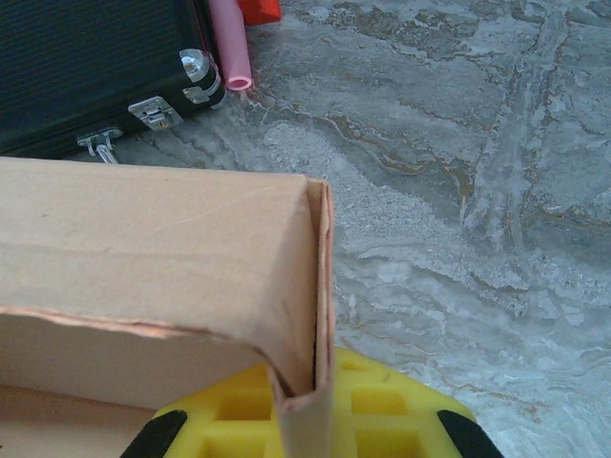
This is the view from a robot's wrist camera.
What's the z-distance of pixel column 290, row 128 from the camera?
Pixel column 290, row 128 sits about 30.2 cm away.
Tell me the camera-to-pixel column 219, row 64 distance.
The camera is 29.3 cm from pixel column 219, row 64.
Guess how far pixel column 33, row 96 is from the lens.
Roughly 25.9 cm from the viewpoint.
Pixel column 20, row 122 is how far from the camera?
Estimated at 26.0 cm.
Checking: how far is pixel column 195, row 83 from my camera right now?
Close to 26.1 cm.
